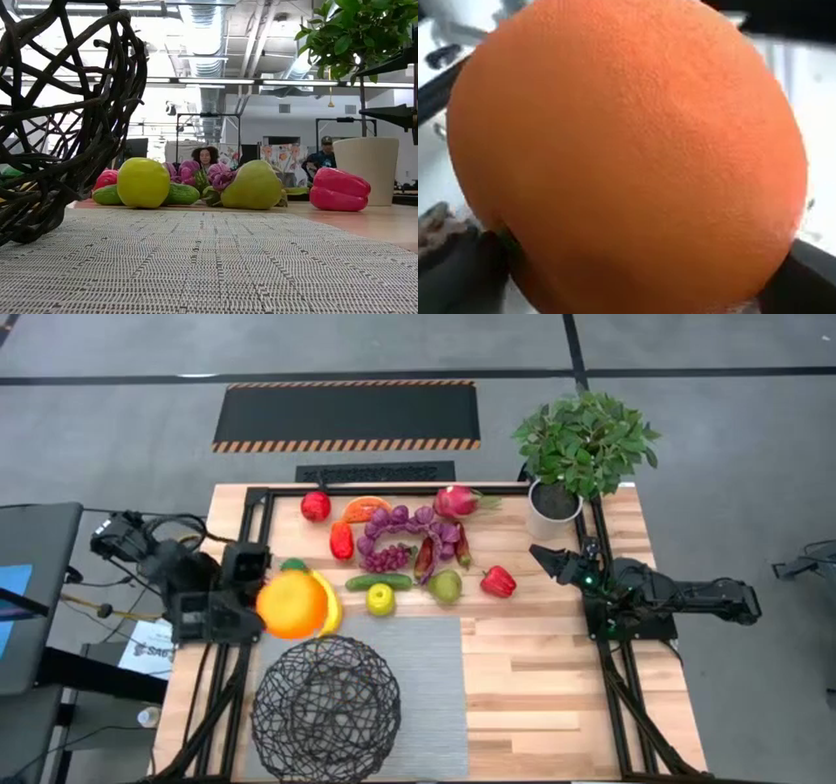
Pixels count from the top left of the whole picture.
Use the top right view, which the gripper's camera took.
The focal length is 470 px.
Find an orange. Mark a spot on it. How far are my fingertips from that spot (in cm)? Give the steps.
Where the fingertips would meet: at (627, 253), depth ≈ 11.0 cm
Orange: at (622, 154), depth ≈ 8.4 cm
Ahead = object depth − fingertip depth = 8.4 − 11.0 = -2.6 cm
Right of the fingertips ≈ -0.3 cm
Down from the fingertips ≈ -2.2 cm
Straight-line distance = √(ahead² + right² + down²) = √((-2.6)² + (-0.3)² + (-2.2)²) = 3.4 cm
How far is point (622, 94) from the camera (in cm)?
8.3
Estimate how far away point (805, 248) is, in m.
0.09
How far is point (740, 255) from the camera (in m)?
0.09
